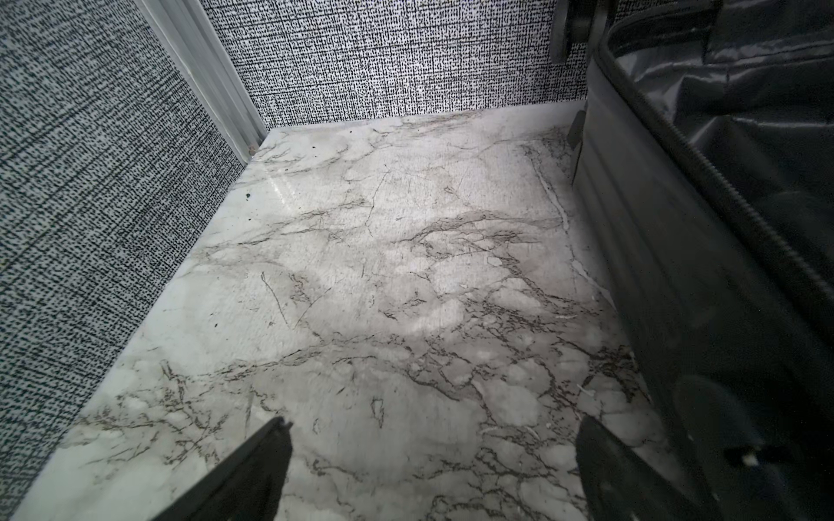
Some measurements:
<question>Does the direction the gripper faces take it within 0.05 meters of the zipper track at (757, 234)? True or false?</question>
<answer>false</answer>
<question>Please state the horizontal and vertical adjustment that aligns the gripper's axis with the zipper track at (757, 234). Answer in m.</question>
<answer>0.098 right and 0.057 up</answer>
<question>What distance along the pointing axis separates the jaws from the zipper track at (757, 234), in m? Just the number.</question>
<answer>0.019</answer>
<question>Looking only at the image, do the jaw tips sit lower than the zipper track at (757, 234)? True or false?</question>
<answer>true</answer>
